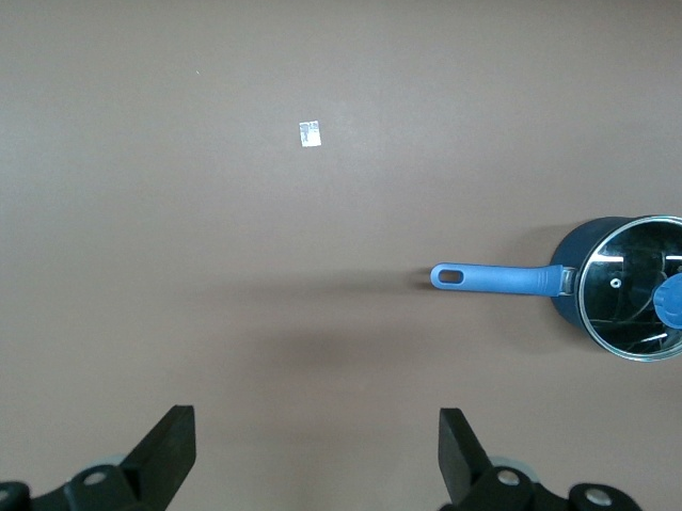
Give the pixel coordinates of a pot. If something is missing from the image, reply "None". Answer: 568,308
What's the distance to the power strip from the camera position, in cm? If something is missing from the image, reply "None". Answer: None
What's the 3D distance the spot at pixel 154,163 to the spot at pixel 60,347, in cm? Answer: ~29.1cm
